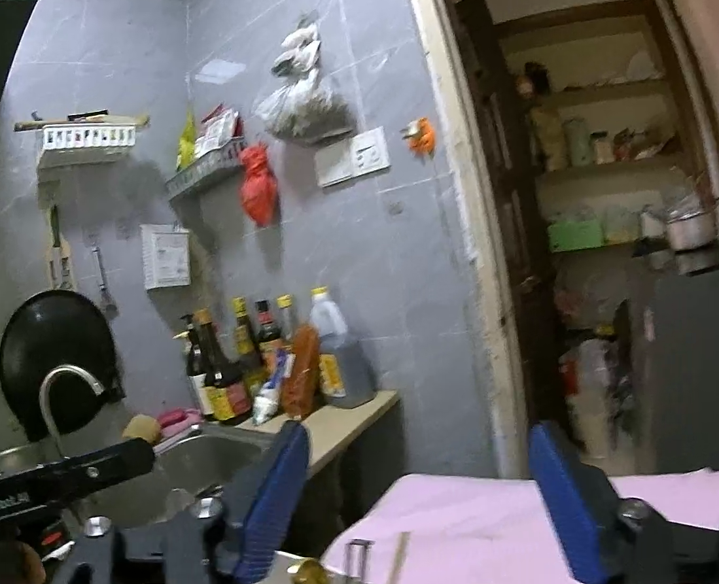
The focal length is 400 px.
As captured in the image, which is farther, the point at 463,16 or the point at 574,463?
the point at 463,16

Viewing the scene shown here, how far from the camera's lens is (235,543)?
2.68 inches

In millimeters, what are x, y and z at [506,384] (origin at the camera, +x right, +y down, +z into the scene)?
(286, 180, 736)

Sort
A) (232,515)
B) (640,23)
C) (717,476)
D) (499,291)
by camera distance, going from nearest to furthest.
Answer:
(232,515)
(717,476)
(499,291)
(640,23)

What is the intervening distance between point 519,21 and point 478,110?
4.512 feet

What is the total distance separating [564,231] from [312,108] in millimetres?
1342

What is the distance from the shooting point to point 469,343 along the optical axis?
755 mm

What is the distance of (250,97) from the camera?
937 millimetres

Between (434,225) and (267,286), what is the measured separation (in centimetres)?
46.7

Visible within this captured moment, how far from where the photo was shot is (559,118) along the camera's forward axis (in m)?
1.683

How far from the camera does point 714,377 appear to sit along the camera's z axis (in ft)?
2.462

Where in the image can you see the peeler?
[356,564]

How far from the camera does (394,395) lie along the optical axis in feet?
2.764

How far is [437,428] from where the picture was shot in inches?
32.46

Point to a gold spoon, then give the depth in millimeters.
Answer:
(309, 577), 213 millimeters

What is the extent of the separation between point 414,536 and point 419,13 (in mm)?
891

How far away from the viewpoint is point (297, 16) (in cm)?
81.8

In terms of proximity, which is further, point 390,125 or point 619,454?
point 619,454

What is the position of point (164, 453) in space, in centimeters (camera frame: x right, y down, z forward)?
(-46.0, 35.3, 79.3)
